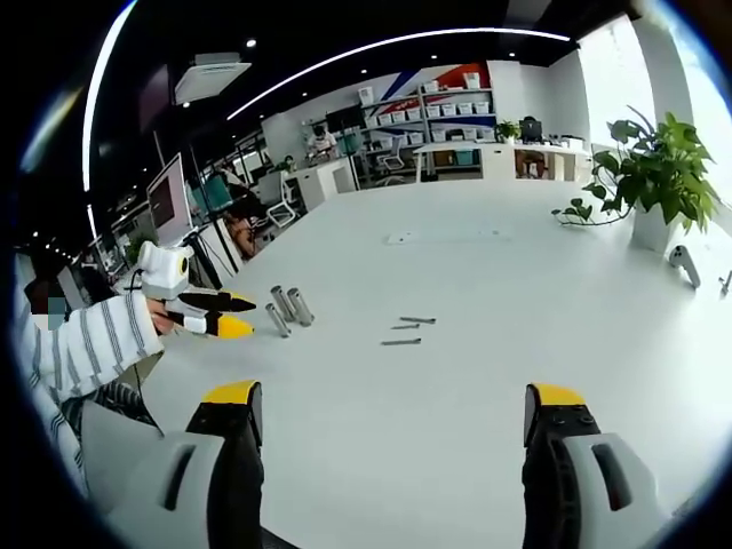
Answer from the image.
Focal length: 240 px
Seen from the camera, the spot at (445,109) lies at a depth of 376.0 centimetres.
The camera is separated from the spot at (490,88) by 318.9 centimetres.
Weighing the spot at (571,277) against the spot at (293,191) for camera distance, the nearer is the spot at (571,277).
From the spot at (253,279) to the spot at (445,109) it is 488.1 centimetres.
Of the spot at (358,287) and the spot at (253,279), the one with the larger depth is the spot at (253,279).
